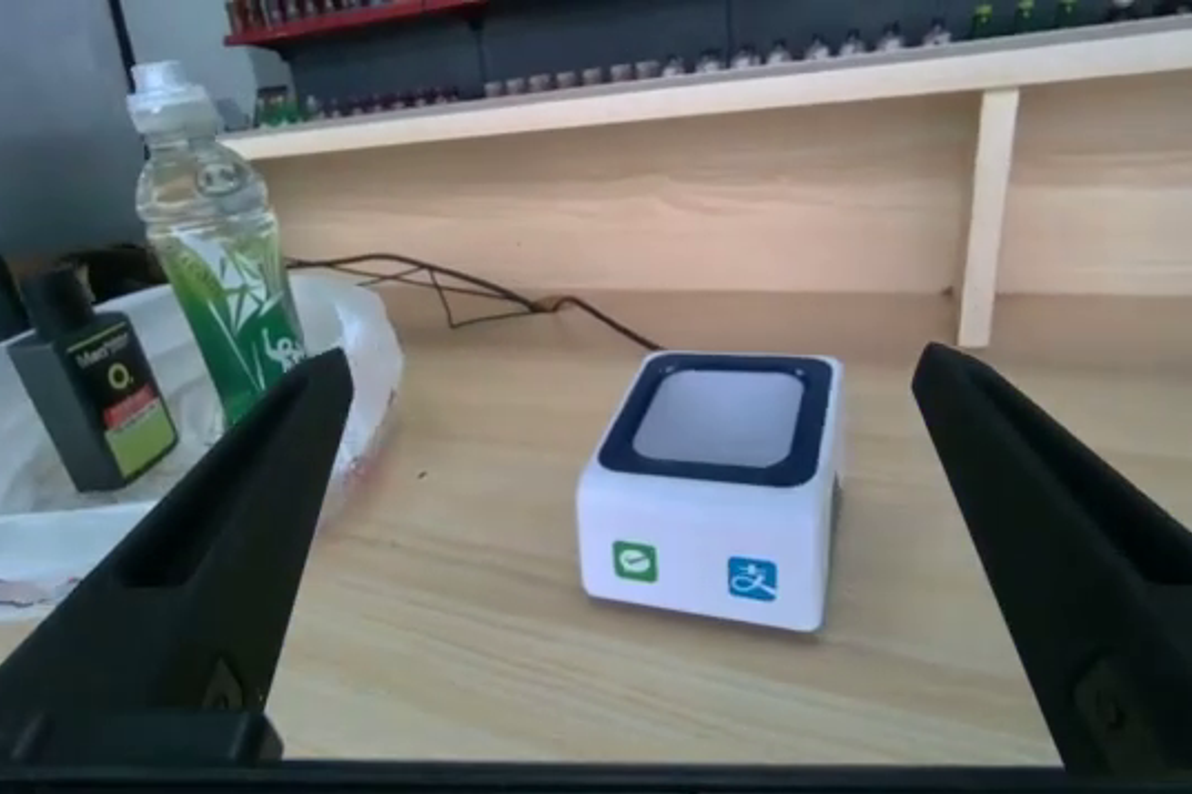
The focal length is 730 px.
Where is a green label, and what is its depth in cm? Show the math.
Pixel: (220, 265)
Edges: (193, 330), (289, 294)
Span in the image = √((289 - 193)² + (330 - 294)²) = 103 px
Physical span ≈ 5.6 cm
Distance from the camera = focal length × physical span / span in the image = 730 × 5.6 / 103 = 39.7 cm
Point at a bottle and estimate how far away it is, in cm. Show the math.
Pixel: (200, 196)
Edges: (158, 255), (269, 209)
Span in the image = √((269 - 158)² + (255 - 209)²) = 120 px
Physical span ≈ 6.3 cm
Distance from the camera = focal length × physical span / span in the image = 730 × 6.3 / 120 = 38.3 cm
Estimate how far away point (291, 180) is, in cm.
76.7
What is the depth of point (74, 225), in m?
0.702
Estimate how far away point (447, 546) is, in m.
0.369
